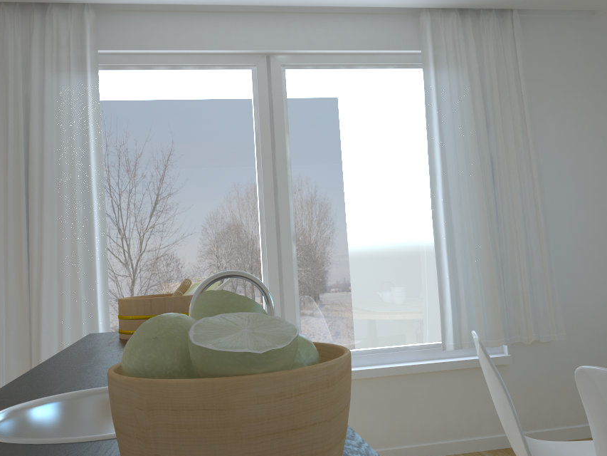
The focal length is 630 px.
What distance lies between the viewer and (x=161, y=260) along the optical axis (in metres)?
3.66

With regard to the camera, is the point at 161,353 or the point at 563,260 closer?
the point at 161,353

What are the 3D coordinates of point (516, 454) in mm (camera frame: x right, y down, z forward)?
(693, 732, 2080)

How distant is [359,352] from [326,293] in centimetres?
40

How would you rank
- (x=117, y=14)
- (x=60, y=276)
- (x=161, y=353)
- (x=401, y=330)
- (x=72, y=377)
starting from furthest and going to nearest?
1. (x=401, y=330)
2. (x=117, y=14)
3. (x=60, y=276)
4. (x=72, y=377)
5. (x=161, y=353)

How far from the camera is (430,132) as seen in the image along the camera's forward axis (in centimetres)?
388

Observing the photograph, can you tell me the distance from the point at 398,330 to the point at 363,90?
1.51 metres

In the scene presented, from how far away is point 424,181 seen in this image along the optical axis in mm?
3975

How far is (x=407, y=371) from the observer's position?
147 inches

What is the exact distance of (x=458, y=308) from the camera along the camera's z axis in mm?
3787

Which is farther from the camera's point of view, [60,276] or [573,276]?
[573,276]

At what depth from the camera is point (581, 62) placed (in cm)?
413

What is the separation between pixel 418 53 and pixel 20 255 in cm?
264

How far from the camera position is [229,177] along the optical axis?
376cm

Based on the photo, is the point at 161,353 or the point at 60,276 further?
the point at 60,276

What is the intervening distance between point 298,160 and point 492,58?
4.58 feet

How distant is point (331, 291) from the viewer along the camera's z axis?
382 centimetres

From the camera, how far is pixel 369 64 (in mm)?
3947

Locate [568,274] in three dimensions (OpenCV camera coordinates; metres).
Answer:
(1.68, 0.29, 4.00)

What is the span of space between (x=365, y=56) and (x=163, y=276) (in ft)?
6.01

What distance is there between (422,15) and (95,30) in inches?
77.9

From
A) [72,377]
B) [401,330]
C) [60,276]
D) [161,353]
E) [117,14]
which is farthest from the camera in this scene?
[401,330]

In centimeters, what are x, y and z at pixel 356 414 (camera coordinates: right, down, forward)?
(31, 108, 370)
